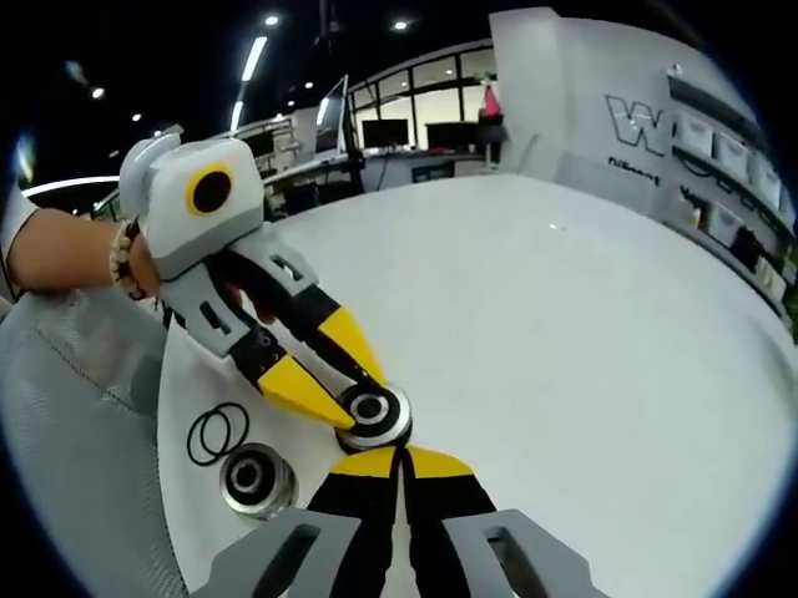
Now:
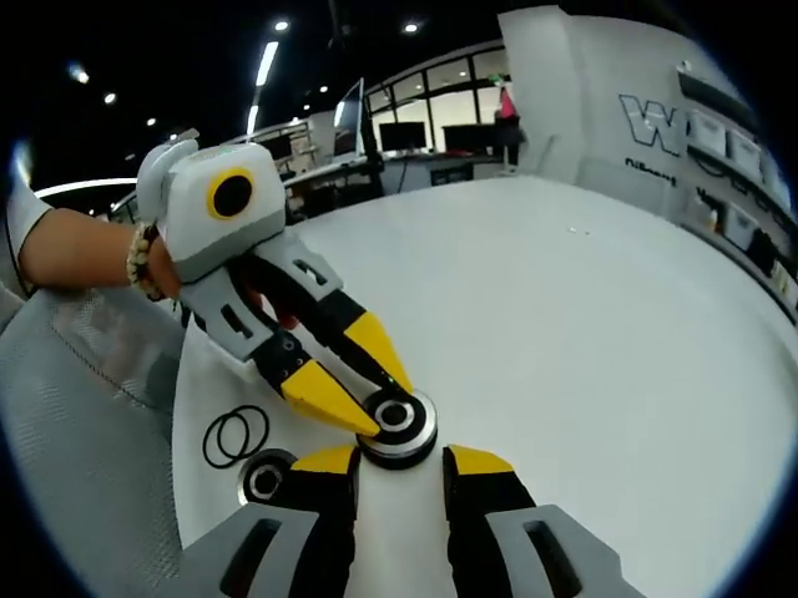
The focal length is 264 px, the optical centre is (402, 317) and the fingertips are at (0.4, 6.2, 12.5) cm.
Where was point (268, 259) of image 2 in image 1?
[246, 255]
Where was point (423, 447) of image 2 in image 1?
[397, 440]
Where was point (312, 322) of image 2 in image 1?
[288, 317]
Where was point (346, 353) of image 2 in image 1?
[321, 347]
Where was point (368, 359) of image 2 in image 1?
[342, 354]
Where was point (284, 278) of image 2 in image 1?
[262, 274]
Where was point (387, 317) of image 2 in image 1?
[361, 312]
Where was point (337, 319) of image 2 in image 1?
[312, 314]
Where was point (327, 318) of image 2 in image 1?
[303, 313]
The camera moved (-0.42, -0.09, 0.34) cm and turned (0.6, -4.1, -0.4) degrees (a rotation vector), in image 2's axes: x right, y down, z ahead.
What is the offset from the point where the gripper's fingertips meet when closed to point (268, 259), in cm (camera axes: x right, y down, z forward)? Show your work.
Match in image 1: (246, 255)
Lens distortion: too large to triangulate
Estimated depth ~ 13.4 cm
Right of the camera ~ -7.6 cm
Down from the camera ~ -3.3 cm
From the fingertips = (right, down, depth) - fingertips = (-7.6, -3.3, 13.4) - (0.4, 6.2, 12.5) = (-8.0, -9.5, 0.9) cm
Would closing now pinch that exact spot? no
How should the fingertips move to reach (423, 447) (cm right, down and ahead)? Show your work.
Match in image 1: (397, 440)
Lens distortion: small
With the camera's turn undone = (397, 440) rotated by (-0.6, 4.1, 0.4) degrees = (415, 444)
Shift in x = 415 - 423 = -8 px, too small to triangulate
Estimated depth ~ 11.5 cm
Right of the camera ~ 1.0 cm
Down from the camera ~ 6.3 cm
From the fingertips = (right, down, depth) - fingertips = (1.0, 6.3, 11.5) - (0.4, 6.2, 12.5) = (0.6, 0.1, -1.0) cm
Would closing now pinch that exact spot? yes
